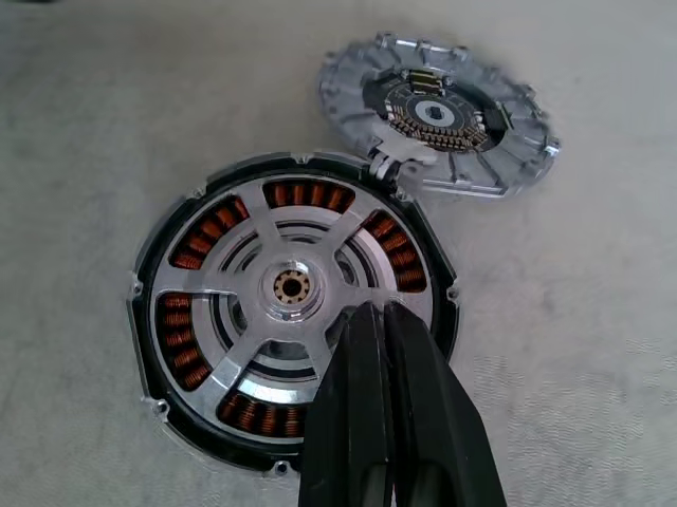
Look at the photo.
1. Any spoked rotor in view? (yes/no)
Yes
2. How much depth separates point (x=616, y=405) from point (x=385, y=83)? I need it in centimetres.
Around 4.0 centimeters
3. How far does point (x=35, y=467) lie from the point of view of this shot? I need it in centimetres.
Around 11.8 centimeters
